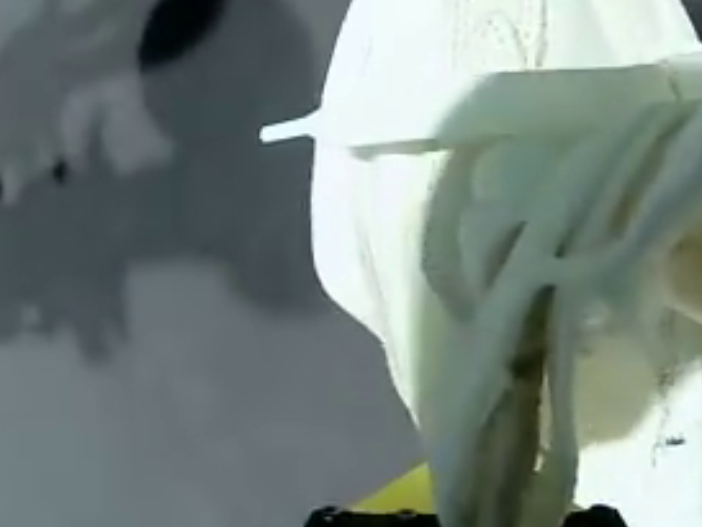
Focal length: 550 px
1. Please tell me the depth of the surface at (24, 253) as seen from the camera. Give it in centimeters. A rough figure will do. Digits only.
30
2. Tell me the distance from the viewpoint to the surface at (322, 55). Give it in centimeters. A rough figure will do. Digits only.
21
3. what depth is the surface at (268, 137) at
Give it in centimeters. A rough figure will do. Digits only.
22
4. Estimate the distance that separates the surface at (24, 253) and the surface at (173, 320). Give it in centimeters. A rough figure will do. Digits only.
13
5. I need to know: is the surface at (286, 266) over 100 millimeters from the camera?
yes
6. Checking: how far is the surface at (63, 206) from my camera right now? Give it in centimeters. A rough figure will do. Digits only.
28
